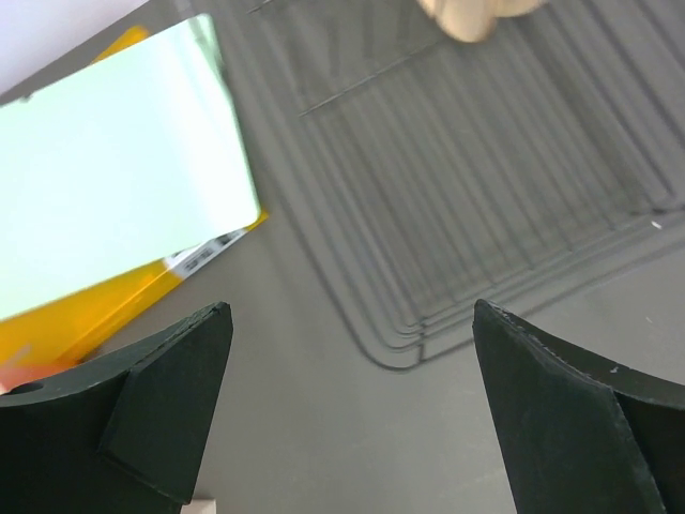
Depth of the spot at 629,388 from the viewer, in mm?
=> 72 mm.
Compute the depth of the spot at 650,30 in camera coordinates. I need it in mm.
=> 313 mm.
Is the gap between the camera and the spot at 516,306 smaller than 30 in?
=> Yep.
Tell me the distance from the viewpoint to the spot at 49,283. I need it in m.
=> 0.382 m.
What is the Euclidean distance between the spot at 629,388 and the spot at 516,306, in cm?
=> 25.7 cm.
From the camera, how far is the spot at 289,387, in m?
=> 0.346 m.
